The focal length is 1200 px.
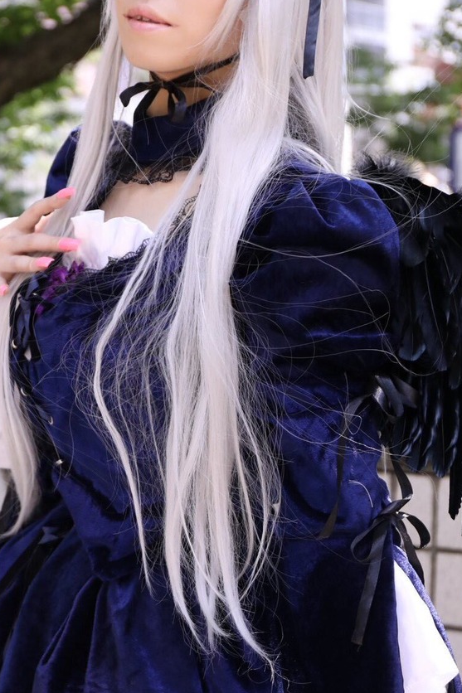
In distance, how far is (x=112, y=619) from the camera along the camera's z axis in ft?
4.49

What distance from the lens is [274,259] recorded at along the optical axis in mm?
1378

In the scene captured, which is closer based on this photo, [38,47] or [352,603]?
[352,603]

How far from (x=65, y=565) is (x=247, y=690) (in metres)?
0.29

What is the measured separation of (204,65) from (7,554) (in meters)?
0.69

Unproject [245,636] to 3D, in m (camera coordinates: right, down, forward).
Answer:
(0.02, 0.32, 1.33)

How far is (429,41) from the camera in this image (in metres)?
7.39

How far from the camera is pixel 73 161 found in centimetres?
175

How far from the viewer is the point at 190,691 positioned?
1343 mm

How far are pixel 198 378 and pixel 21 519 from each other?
388 millimetres

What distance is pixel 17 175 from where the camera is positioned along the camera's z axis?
8923mm

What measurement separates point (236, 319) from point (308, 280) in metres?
0.10

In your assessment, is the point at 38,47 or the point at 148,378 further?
the point at 38,47

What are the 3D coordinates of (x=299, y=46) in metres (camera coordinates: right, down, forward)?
(0.09, -0.38, 1.53)

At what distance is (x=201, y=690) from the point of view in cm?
135

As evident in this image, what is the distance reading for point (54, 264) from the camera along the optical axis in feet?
5.05

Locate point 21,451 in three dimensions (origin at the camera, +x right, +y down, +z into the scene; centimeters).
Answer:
(-28, 14, 159)

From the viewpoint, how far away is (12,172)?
8572mm

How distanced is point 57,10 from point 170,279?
3332 millimetres

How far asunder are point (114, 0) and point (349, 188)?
46 centimetres

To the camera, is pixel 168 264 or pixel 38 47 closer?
pixel 168 264
